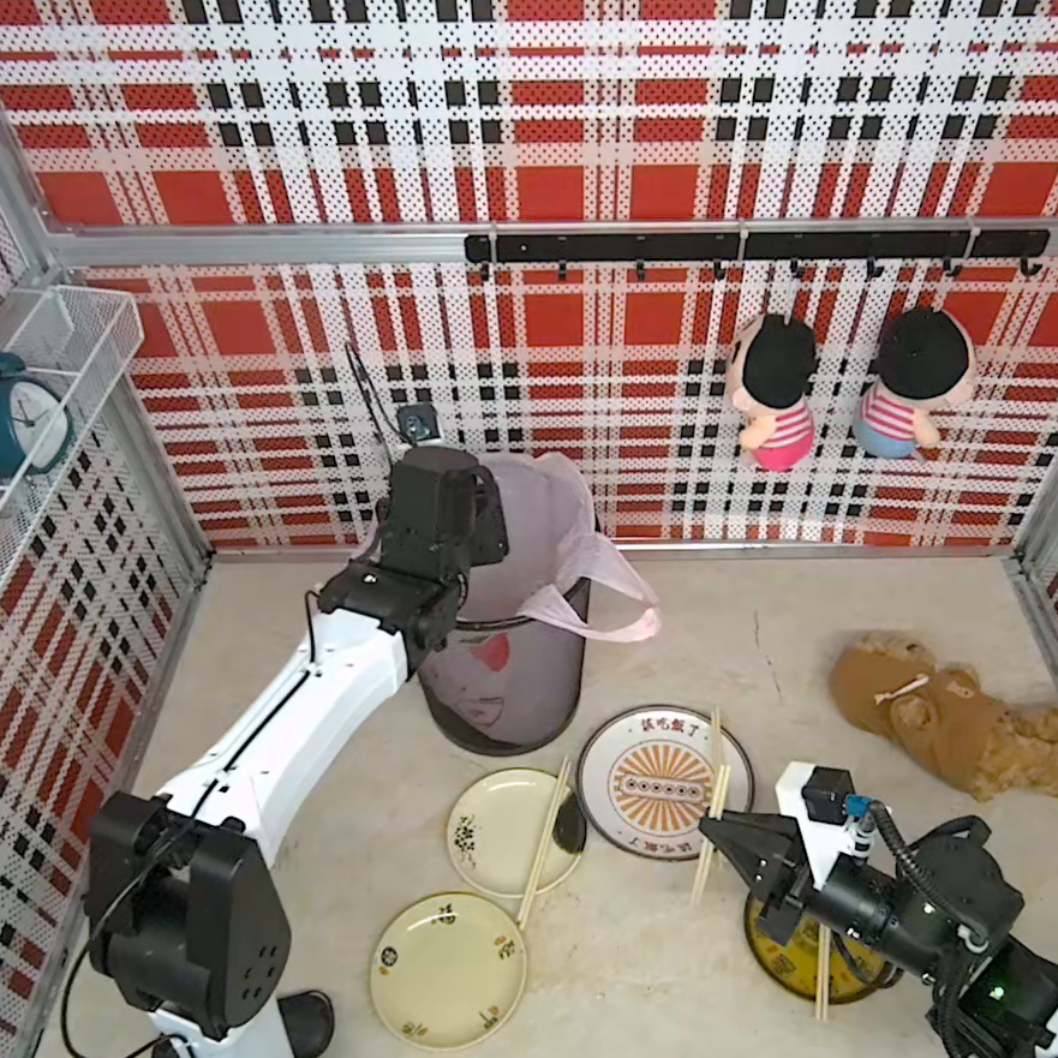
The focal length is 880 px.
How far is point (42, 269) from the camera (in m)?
0.906
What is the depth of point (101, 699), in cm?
104.9
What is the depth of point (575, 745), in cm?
103.3
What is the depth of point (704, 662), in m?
1.123
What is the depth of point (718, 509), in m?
1.269
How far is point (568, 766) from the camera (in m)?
0.994
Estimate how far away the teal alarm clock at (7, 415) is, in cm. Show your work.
Real size ≈ 11.2 cm
Opposite edges: (7, 352), (7, 478)
Size in pixels = 478 - 352 = 126 px
Depth = focal length · real size / size in pixels = 880 · 11.2 / 126 = 78.2 cm
